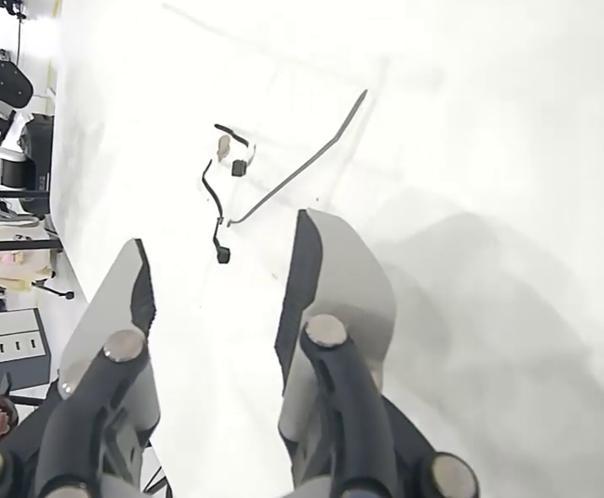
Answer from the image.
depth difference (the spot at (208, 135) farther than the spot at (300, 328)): 5.2 inches
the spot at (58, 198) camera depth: 19.1 inches
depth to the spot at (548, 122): 4.3 inches
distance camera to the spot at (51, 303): 102.3 inches
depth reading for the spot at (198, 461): 10.2 inches
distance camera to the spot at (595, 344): 4.2 inches
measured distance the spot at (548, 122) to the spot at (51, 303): 120.6 inches
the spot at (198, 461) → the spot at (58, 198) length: 15.2 inches
